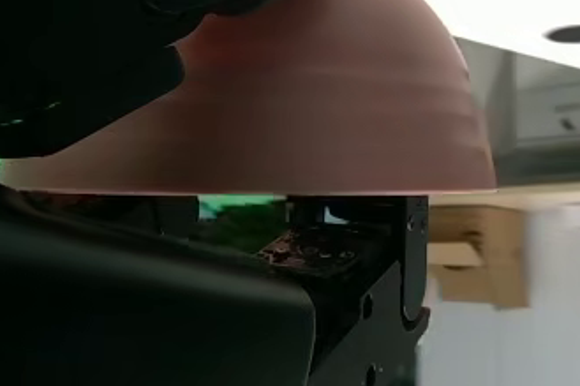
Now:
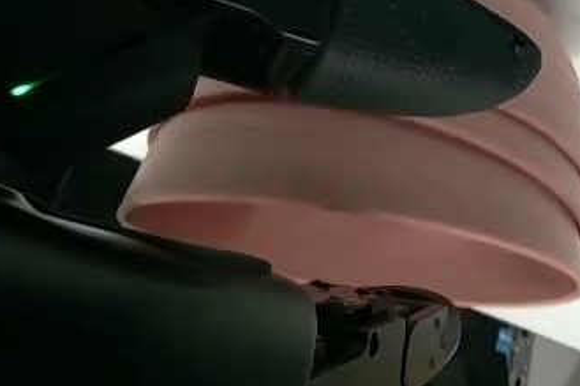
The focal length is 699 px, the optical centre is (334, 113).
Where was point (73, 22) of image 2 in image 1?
on the gripper
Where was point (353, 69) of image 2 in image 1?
moved
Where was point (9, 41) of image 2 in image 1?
on the gripper
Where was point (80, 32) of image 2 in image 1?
on the gripper
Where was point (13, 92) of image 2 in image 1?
on the gripper
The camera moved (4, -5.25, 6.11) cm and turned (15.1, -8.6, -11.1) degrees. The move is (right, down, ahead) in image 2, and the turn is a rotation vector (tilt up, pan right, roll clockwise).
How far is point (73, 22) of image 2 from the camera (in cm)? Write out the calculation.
Match in image 1: it moves with the camera, so can't triangulate
Estimated depth ≈ 7.9 cm
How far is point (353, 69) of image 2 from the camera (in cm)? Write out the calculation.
Match in image 1: it moved, so can't triangulate
Estimated depth ≈ 9.8 cm
